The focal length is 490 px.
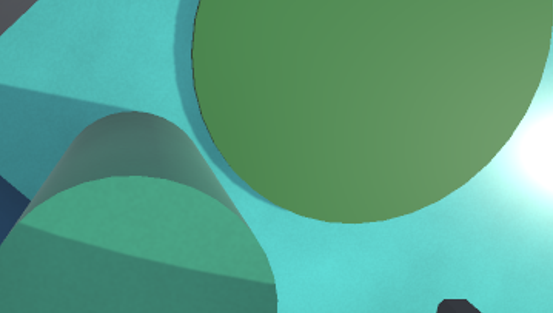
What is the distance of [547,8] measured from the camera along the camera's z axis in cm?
15.3

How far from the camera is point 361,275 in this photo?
16.1cm

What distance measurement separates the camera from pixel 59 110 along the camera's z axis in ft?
0.410

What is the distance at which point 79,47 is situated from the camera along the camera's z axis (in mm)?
124

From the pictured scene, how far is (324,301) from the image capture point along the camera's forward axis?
0.159m
